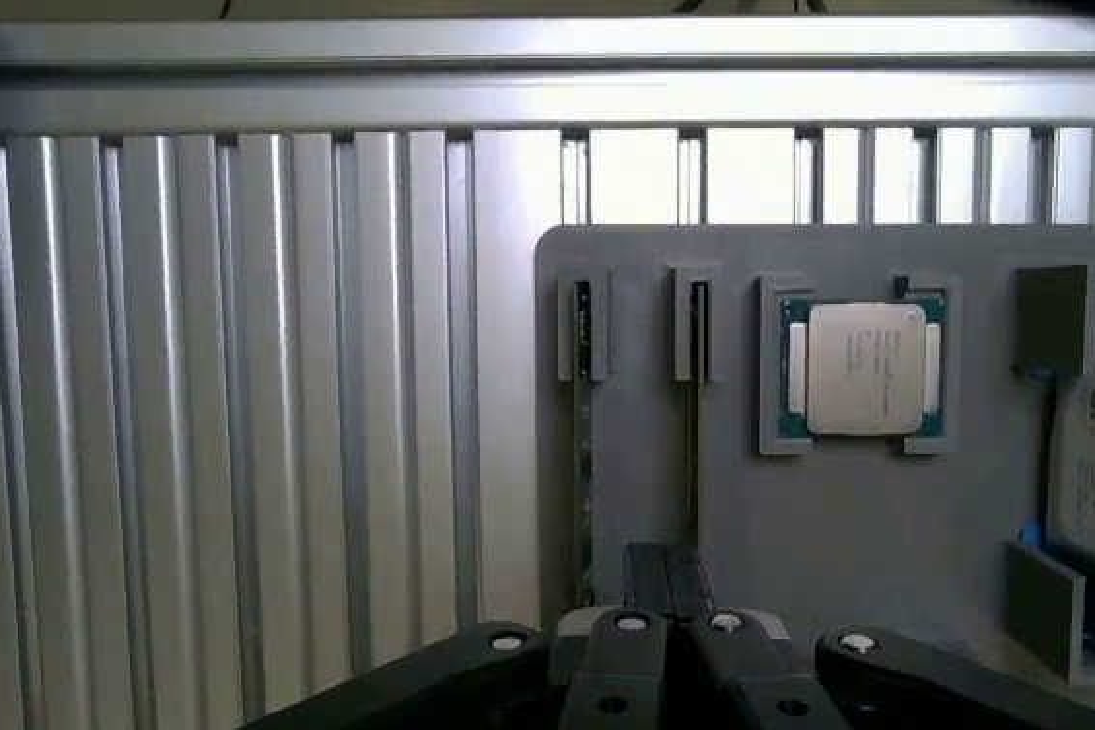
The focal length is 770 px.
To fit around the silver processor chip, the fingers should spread 3.8 cm.
